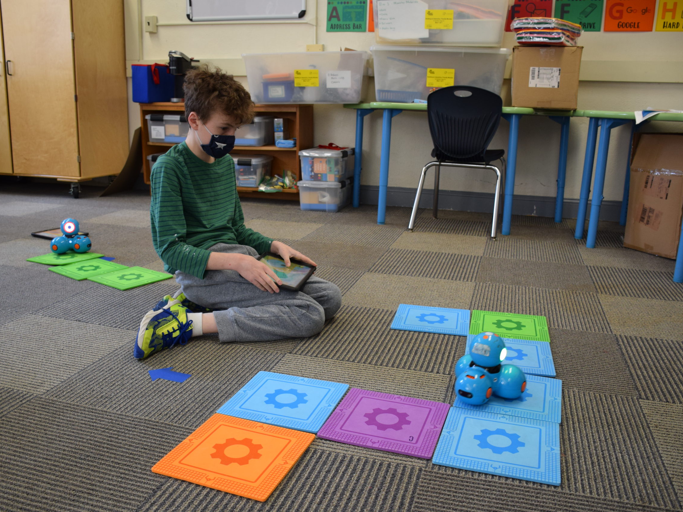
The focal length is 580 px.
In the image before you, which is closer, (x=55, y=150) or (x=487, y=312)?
(x=487, y=312)

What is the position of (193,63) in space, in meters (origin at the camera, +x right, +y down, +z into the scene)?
(-1.00, -1.30, 3.88)

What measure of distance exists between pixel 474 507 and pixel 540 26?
8.15 ft

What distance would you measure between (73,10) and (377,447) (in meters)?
3.53

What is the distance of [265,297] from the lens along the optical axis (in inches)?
62.7

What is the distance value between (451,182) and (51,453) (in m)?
3.04

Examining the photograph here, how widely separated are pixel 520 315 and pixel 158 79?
9.89 ft

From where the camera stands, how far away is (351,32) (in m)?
3.63

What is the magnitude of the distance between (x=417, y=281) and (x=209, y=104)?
3.43 feet

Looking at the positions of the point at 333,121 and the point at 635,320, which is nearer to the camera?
the point at 635,320

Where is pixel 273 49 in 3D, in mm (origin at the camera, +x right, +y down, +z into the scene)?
(-443, -1356, 3765)

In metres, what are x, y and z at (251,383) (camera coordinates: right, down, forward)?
(-0.21, 0.29, 1.32)

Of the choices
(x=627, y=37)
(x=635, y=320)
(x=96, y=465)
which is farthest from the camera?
(x=627, y=37)

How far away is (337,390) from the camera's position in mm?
1292

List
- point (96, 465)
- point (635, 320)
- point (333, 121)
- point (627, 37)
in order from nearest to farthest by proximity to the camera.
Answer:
point (96, 465)
point (635, 320)
point (627, 37)
point (333, 121)

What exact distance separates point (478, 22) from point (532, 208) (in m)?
1.16

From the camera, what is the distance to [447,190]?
3.71 m

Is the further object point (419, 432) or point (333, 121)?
point (333, 121)

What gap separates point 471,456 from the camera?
1.06 m

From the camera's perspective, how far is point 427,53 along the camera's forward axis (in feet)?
10.6

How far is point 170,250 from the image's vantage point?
1.49m

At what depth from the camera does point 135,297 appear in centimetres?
192

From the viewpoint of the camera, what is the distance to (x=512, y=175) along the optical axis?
2898 millimetres
